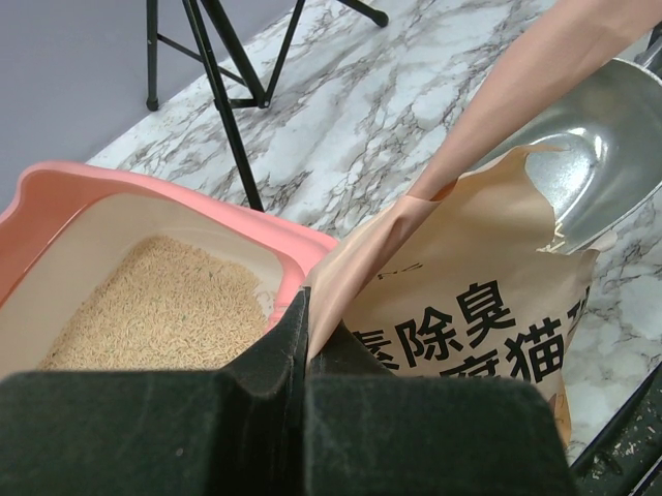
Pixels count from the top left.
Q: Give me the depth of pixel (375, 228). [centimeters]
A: Its depth is about 9.6 centimeters.
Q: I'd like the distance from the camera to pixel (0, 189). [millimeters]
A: It's 594 millimeters away.
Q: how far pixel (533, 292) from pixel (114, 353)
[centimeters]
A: I get 41.0 centimeters.
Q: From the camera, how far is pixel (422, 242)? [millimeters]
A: About 141 millimeters from the camera.
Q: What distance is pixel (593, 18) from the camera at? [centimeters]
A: It's roughly 7.6 centimeters from the lens.
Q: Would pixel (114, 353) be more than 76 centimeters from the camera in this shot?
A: no
